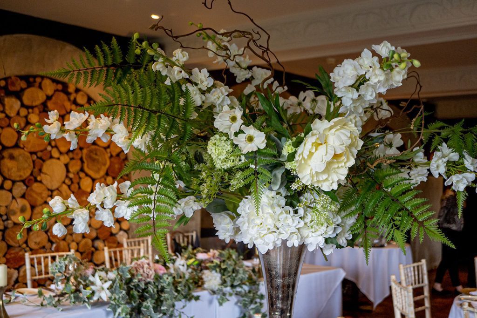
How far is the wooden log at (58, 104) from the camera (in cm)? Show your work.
Endpoints: (46, 103), (71, 103)
Actual size ≈ 25.9 cm
Size in the image = 71 - 46 = 25 px
Focal length ≈ 460 px
Distance from the camera = focal length · actual size / size in the image = 460 · 25.9 / 25 = 476.6 cm
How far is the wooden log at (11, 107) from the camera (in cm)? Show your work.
Endpoints: (11, 96), (12, 117)
Actual size ≈ 19.8 cm
Size in the image = √((12 - 11)² + (117 - 96)²) = 21 px
Distance from the camera = focal length · actual size / size in the image = 460 · 19.8 / 21 = 433.7 cm
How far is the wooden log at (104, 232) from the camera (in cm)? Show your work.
Endpoints: (103, 225), (103, 240)
Actual size ≈ 16.7 cm
Size in the image = 240 - 225 = 15 px
Distance from the camera = focal length · actual size / size in the image = 460 · 16.7 / 15 = 512.1 cm
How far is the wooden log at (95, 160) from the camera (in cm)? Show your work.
Endpoints: (95, 145), (95, 179)
Actual size ≈ 37.7 cm
Size in the image = 179 - 145 = 34 px
Distance from the camera = focal length · actual size / size in the image = 460 · 37.7 / 34 = 510.1 cm
